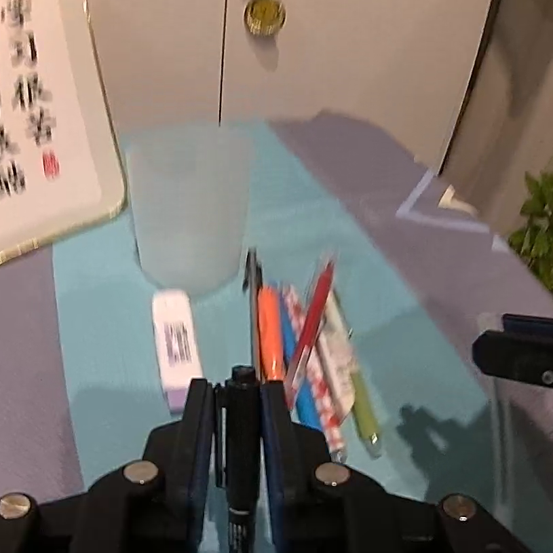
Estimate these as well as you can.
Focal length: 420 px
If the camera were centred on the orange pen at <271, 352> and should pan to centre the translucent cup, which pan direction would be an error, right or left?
Right
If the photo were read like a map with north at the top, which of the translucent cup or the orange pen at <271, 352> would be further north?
The translucent cup
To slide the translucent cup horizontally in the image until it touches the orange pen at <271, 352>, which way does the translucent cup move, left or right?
Right
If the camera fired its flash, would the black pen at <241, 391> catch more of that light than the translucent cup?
Yes
